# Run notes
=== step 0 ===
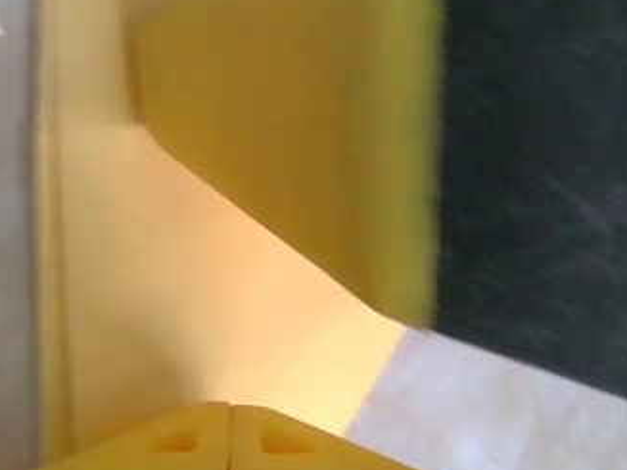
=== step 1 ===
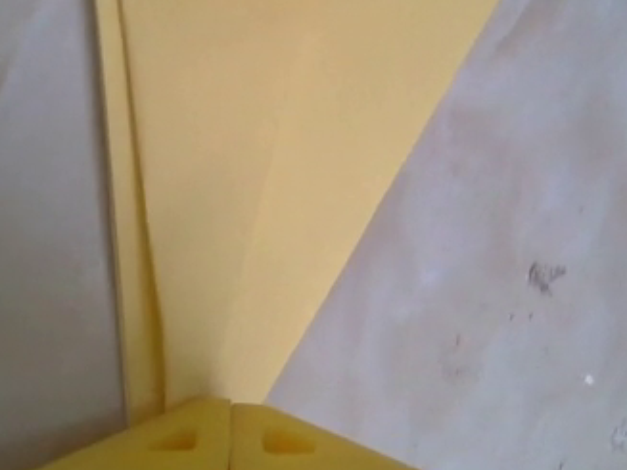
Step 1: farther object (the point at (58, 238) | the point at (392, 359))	the point at (392, 359)
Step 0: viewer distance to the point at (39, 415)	8 cm
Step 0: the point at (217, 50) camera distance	7 cm
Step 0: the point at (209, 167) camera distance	8 cm
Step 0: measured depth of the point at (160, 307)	9 cm
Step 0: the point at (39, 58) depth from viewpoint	8 cm
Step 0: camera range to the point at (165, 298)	9 cm
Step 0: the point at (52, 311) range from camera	8 cm
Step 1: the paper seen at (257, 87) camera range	9 cm
